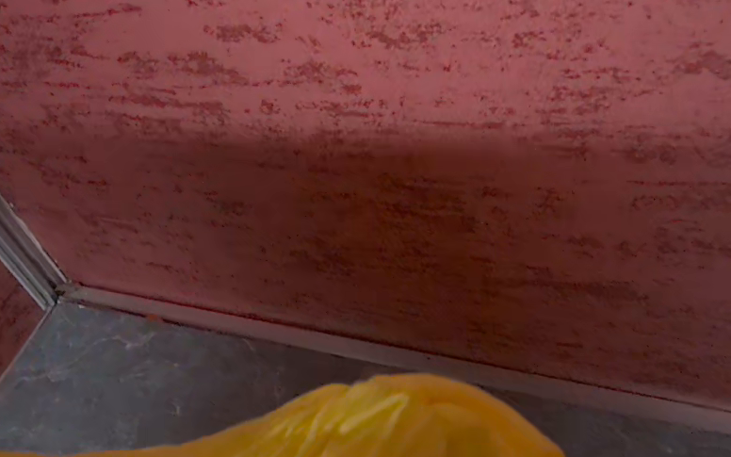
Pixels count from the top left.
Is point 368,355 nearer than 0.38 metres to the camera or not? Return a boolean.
False
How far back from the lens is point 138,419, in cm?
About 65.7 centimetres.
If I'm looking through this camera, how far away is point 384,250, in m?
Point 384,250 sits about 0.562 metres away.
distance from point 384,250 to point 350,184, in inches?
~3.0 inches
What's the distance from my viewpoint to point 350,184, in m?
About 0.513 metres.
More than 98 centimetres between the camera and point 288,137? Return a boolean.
False
